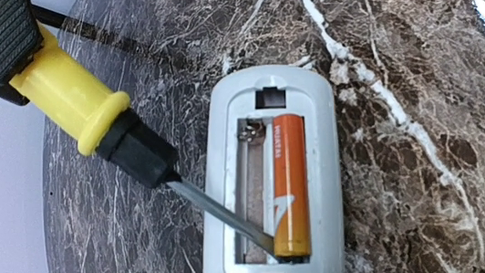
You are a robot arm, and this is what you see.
Question: How long is the orange battery physically? Measure in centimetres. Leave out the unit.
Answer: 4.2

Question: what depth is the orange battery at
Measure in centimetres. Leave out the unit.
Answer: 8.7

